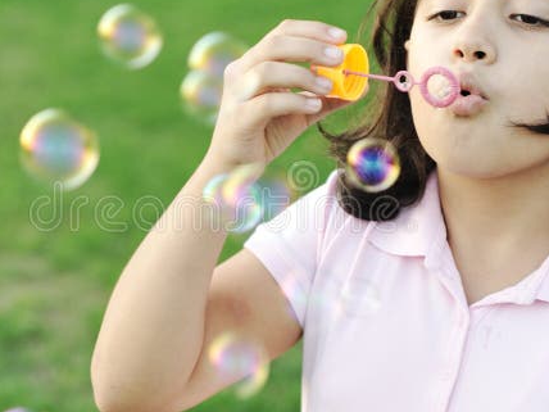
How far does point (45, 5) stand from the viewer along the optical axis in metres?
7.88

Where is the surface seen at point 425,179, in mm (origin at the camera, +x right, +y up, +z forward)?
(220, 39, 1808)

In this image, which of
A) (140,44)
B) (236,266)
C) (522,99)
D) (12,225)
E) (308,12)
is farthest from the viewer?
(308,12)

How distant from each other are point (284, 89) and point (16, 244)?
284 centimetres

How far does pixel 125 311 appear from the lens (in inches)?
64.9

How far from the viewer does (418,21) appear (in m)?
1.63

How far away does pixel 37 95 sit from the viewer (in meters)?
6.06

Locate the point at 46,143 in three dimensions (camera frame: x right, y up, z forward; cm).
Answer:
(-45, 13, 244)

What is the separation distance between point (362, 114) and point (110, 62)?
482 cm

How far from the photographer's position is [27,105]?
233 inches

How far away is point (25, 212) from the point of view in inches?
181

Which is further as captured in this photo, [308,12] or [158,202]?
[308,12]

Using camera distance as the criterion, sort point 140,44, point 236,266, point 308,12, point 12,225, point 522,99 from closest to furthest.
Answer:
point 522,99, point 236,266, point 140,44, point 12,225, point 308,12

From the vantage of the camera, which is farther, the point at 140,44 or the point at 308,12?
the point at 308,12

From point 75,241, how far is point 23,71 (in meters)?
2.42

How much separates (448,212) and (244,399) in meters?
1.67

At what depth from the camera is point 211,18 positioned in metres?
7.35

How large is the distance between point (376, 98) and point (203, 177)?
1.33ft

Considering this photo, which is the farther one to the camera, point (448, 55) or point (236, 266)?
point (236, 266)

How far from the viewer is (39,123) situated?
2456mm

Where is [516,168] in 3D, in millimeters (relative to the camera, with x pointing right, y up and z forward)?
(308, 47, 1583)

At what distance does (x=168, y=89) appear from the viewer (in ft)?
20.2

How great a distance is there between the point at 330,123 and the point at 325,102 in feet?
5.04
